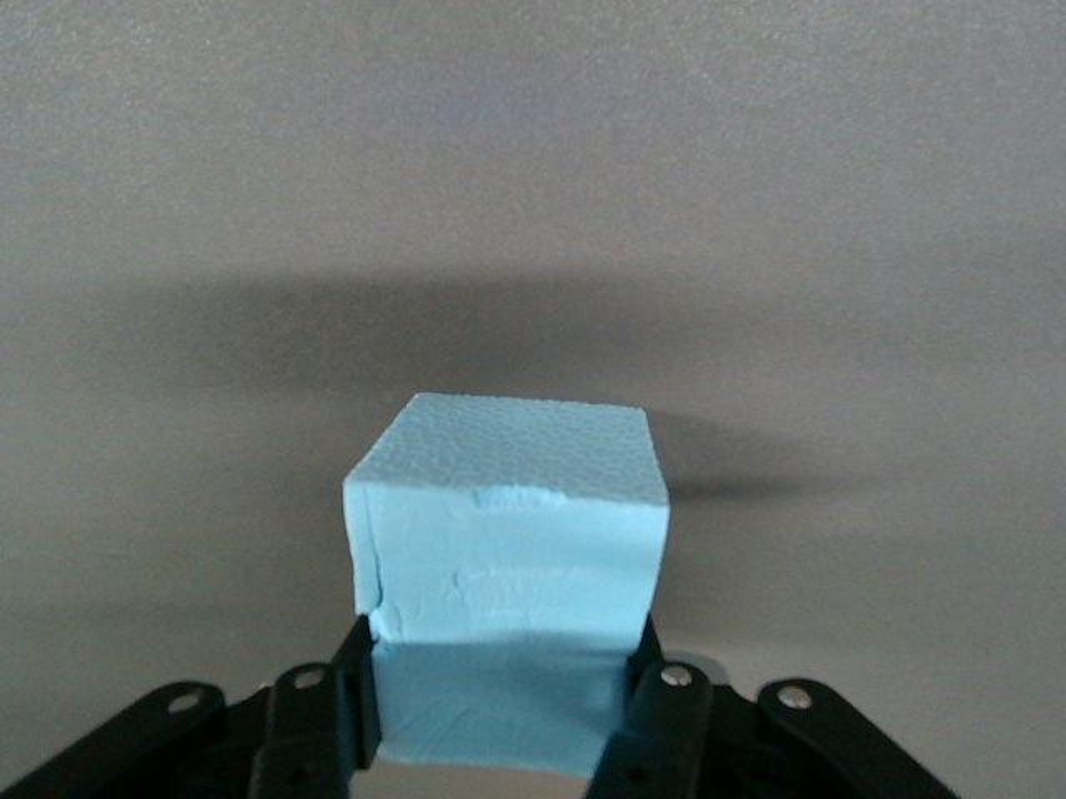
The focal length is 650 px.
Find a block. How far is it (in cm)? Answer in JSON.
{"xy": [505, 520], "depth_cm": 11.5}
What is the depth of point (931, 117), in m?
0.135
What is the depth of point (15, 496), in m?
0.187
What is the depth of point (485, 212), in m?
0.149
